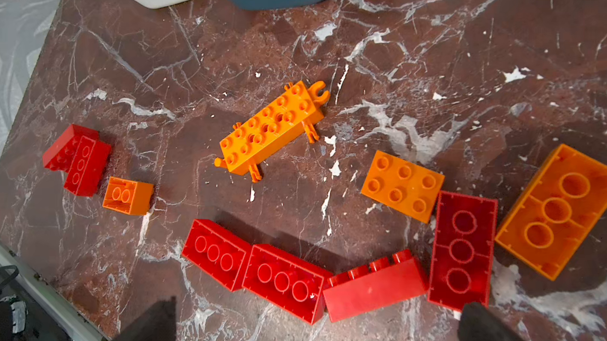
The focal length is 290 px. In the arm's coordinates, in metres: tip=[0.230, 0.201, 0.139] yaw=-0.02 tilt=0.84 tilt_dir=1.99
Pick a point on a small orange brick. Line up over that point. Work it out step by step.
Small orange brick: at (127, 195)
Going straight down, the gripper lands at: (376, 276)
Error right in the image: about -0.266 m
Error up in the image: about 0.065 m
Image right, in the arm's axes = (cos(yaw), sin(yaw)) = (cos(-0.02), sin(-0.02)) = (1.000, -0.020)
Image up, in the arm's axes = (-sin(yaw), cos(yaw)) = (0.020, 1.000)
Move = error right * image right + error up * image up = -0.266 * (1.000, -0.020) + 0.065 * (0.020, 1.000) = (-0.265, 0.070) m
Goal = tip + move = (0.230, 0.201) + (-0.265, 0.070) = (-0.035, 0.271) m
Distance to move = sqrt((-0.265)^2 + 0.070^2) = 0.274 m
Lined up before moving (within 0.02 m)? 0.274 >= 0.02, so no
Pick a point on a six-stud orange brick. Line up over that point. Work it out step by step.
Six-stud orange brick: at (402, 185)
Going straight down, the gripper lands at: (376, 276)
Error right in the image: about 0.019 m
Error up in the image: about 0.053 m
Image right, in the arm's axes = (cos(yaw), sin(yaw)) = (cos(-0.02), sin(-0.02)) = (1.000, -0.020)
Image up, in the arm's axes = (-sin(yaw), cos(yaw)) = (0.020, 1.000)
Move = error right * image right + error up * image up = 0.019 * (1.000, -0.020) + 0.053 * (0.020, 1.000) = (0.020, 0.053) m
Goal = tip + move = (0.230, 0.201) + (0.020, 0.053) = (0.250, 0.254) m
Distance to move = sqrt(0.020^2 + 0.053^2) = 0.057 m
Lined up before moving (within 0.02 m)? 0.057 >= 0.02, so no
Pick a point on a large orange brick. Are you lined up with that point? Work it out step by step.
Large orange brick: at (562, 212)
Going straight down, the gripper lands at: (376, 276)
Error right in the image: about 0.102 m
Error up in the image: about 0.034 m
Image right, in the arm's axes = (cos(yaw), sin(yaw)) = (cos(-0.02), sin(-0.02)) = (1.000, -0.020)
Image up, in the arm's axes = (-sin(yaw), cos(yaw)) = (0.020, 1.000)
Move = error right * image right + error up * image up = 0.102 * (1.000, -0.020) + 0.034 * (0.020, 1.000) = (0.103, 0.032) m
Goal = tip + move = (0.230, 0.201) + (0.103, 0.032) = (0.333, 0.233) m
Distance to move = sqrt(0.103^2 + 0.032^2) = 0.108 m
Lined up (within 0.02 m)? 0.108 >= 0.02, so no
